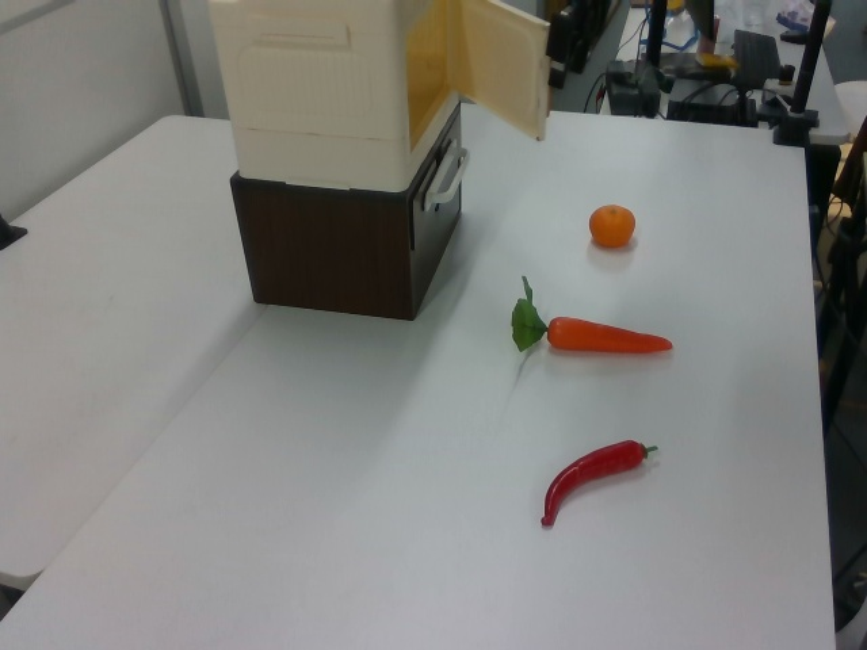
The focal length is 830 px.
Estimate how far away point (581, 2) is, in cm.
100.0
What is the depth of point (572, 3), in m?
1.009
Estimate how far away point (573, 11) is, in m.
1.001
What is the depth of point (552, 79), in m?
1.070
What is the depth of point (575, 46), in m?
1.038
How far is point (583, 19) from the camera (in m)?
1.021
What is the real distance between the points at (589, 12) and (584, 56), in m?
0.087
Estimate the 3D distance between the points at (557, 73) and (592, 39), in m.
0.077
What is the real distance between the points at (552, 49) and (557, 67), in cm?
3.5
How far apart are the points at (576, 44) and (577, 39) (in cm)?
0.5
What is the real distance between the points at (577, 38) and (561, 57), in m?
0.033
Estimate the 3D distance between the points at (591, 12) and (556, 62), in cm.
7.3
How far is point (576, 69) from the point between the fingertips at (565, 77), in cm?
2.8
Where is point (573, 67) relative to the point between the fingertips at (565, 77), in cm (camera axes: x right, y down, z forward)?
1.4, -1.9, 1.6
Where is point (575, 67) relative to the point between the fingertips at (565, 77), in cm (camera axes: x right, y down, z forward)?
1.5, -1.9, 1.5
